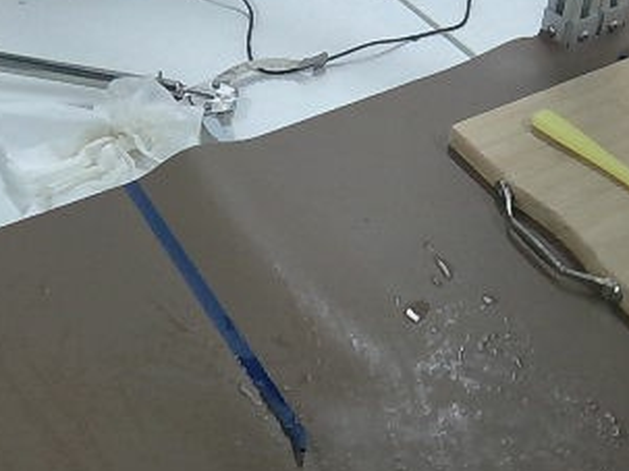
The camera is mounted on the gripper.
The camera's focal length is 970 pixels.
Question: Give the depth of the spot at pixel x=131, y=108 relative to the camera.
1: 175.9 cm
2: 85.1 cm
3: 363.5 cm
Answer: 2

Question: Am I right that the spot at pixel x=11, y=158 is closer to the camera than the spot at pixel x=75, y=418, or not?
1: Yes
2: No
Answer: 2

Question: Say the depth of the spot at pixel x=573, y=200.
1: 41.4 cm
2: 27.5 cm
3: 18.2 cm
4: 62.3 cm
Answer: 4

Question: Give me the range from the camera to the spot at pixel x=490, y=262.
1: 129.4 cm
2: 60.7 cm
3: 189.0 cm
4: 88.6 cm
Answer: 2

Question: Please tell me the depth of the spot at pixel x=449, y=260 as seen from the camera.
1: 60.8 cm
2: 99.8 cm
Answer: 1

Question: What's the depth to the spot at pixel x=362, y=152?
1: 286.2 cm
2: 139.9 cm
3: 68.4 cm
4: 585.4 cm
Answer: 3

